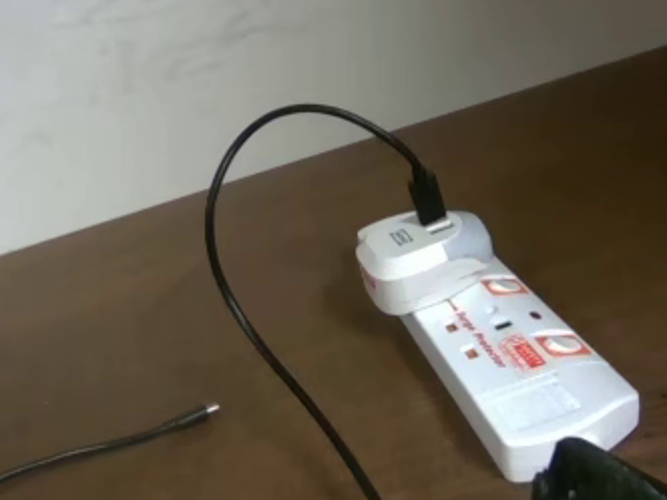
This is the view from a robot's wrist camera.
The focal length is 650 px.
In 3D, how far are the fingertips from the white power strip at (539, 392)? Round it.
Roughly 24 cm.
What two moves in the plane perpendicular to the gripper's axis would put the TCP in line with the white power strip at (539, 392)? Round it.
Right 13 cm; down 11 cm.
